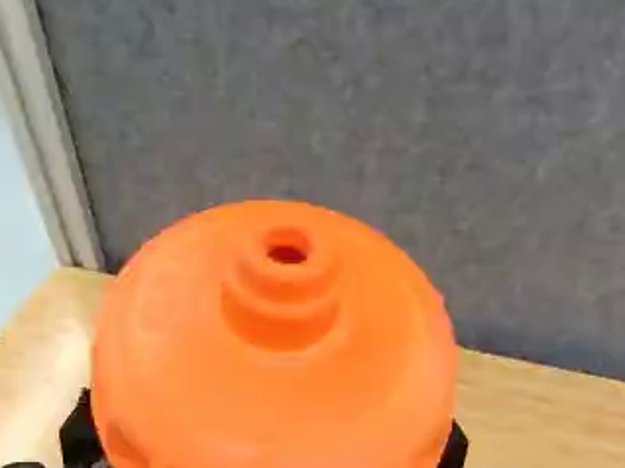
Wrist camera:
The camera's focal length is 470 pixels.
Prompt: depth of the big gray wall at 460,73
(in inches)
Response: 12.2 in

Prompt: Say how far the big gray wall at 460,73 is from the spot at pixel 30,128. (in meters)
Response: 0.324 m

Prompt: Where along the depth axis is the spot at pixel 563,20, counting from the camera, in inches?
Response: 11.3 in

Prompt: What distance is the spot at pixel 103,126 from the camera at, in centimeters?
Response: 36.8 cm

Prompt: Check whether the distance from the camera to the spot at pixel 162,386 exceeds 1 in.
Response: yes

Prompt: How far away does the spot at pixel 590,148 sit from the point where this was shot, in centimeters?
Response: 32.7 cm

